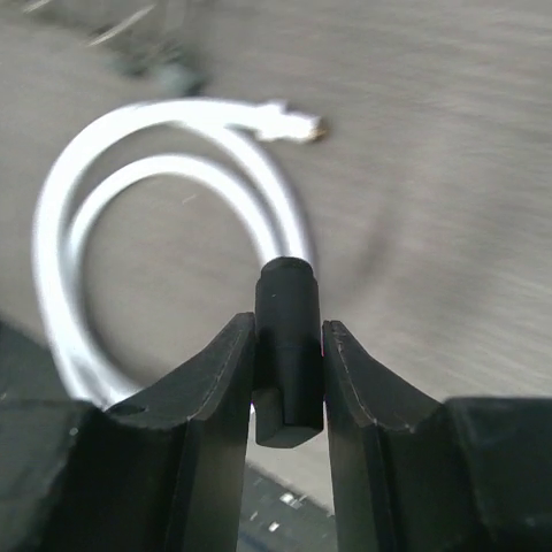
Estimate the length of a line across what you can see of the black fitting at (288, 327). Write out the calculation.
Real size: about 6.4 cm
Endpoints: (288, 258), (288, 447)
Size in the image = 447 - 258 = 189 px
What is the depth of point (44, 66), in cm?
38.1
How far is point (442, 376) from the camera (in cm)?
28.5
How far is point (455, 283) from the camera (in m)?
0.277
